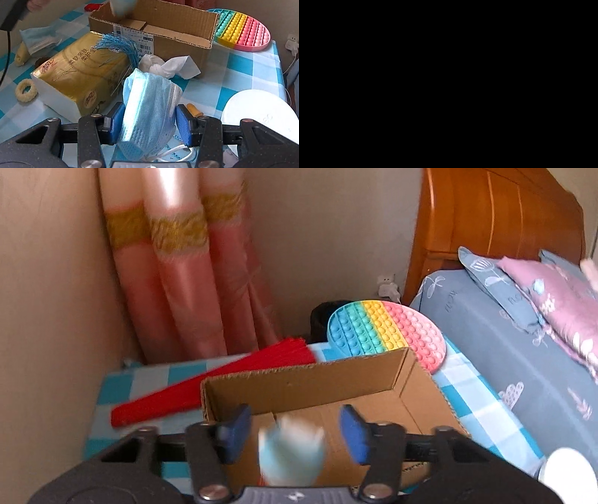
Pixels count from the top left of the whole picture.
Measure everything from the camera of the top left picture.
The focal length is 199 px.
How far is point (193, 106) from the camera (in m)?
0.271
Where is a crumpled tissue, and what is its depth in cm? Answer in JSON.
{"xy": [171, 65], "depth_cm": 30.1}
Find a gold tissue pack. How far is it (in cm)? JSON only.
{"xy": [83, 76], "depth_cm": 23.4}
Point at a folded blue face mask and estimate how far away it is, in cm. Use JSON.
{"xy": [150, 113], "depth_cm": 12.2}
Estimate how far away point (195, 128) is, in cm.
9.6
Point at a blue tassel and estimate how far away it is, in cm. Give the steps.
Location: (120, 44)
Endpoints: (102, 37), (139, 59)
Size in the image = sqrt((139 - 102)**2 + (59 - 37)**2) = 43 px
Real size ~ 6.5 cm
Distance from the camera = focal length * real size / size in the image = 199 * 6.5 / 43 = 30.1 cm
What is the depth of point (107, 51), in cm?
27.8
